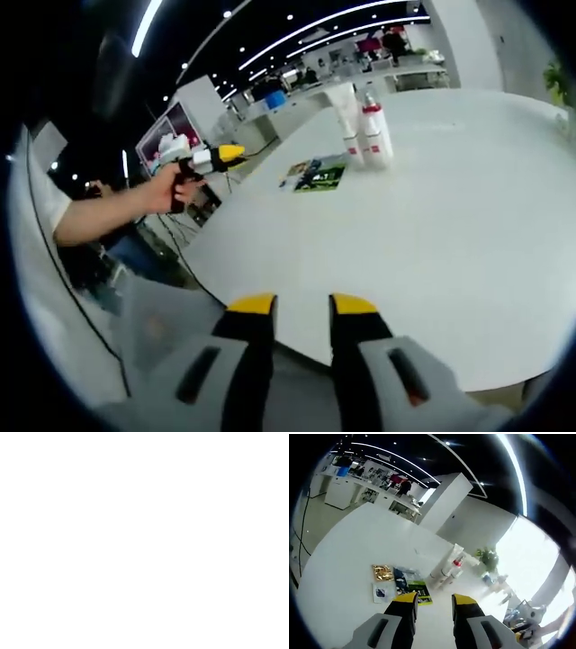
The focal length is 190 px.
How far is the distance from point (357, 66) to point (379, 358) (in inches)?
192.58

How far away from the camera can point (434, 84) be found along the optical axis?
191.2cm

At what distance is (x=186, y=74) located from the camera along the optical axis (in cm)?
301.5

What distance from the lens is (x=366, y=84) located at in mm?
1812

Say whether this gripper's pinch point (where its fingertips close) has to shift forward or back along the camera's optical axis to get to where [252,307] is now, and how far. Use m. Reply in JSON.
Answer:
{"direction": "back", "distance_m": 0.040}

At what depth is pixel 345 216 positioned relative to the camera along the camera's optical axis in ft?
1.05

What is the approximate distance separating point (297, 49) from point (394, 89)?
390.0 cm

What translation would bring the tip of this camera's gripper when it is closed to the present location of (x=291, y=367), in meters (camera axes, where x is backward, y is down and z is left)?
(-0.037, 0.129, 0.022)

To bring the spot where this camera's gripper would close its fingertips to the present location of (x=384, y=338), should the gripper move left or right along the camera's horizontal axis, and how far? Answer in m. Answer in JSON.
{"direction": "right", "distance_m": 0.027}

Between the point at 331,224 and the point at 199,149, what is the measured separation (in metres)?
0.60

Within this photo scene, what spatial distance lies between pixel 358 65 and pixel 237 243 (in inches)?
190.40

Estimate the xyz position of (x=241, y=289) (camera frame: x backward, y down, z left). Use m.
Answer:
(-0.295, 0.136, 0.104)

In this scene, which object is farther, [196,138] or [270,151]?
[270,151]

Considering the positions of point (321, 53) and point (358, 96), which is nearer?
point (358, 96)

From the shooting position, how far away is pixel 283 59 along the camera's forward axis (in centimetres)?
434.2

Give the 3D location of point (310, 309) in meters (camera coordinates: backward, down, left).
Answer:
(-0.220, 0.127, -0.013)

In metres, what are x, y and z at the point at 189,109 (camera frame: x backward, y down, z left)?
(-3.420, -2.413, 2.637)

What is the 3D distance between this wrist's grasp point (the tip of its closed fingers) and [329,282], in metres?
0.12

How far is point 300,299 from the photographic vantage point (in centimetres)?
23.7

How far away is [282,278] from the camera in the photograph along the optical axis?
0.28 meters

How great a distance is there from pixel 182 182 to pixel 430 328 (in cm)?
46.1

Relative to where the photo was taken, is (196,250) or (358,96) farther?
(196,250)

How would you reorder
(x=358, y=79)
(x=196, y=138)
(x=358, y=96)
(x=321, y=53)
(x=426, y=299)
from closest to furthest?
1. (x=426, y=299)
2. (x=358, y=96)
3. (x=196, y=138)
4. (x=358, y=79)
5. (x=321, y=53)

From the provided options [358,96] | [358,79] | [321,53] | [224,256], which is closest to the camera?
[358,96]

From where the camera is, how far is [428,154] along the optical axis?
334mm

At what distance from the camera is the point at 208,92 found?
143.16 inches

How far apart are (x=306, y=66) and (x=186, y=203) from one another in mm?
5977
